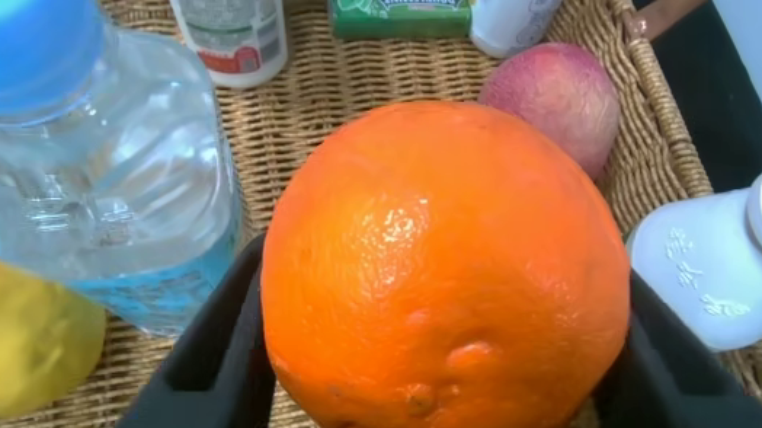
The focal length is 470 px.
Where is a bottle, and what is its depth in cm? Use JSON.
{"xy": [738, 252], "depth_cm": 12.7}
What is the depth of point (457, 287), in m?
0.068
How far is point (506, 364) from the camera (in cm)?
7.2
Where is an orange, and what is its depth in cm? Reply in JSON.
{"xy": [447, 267], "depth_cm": 6.8}
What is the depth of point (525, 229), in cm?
7.0
